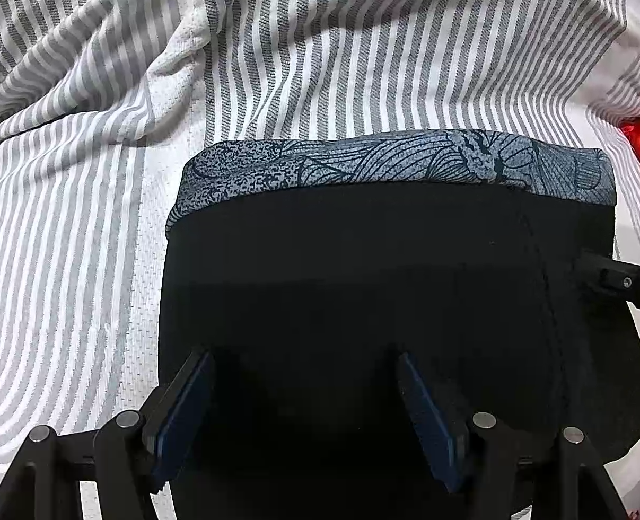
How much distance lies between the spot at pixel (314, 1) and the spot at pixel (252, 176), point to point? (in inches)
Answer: It's about 5.7 inches.
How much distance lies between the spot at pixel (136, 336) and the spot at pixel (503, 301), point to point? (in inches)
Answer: It's about 8.0 inches.
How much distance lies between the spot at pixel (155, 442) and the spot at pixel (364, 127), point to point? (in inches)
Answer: It's about 9.0 inches.
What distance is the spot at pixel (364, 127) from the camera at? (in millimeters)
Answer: Maybe 227 millimeters.
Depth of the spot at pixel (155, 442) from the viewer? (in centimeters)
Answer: 6.2 centimeters from the camera.
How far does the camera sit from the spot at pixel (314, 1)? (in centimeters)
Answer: Maybe 17.0 centimeters.
